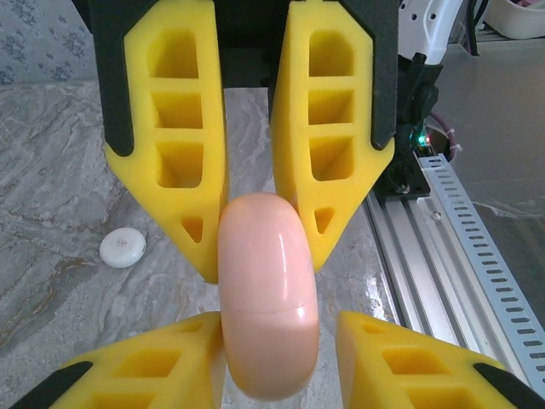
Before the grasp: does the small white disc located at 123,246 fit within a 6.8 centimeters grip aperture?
yes
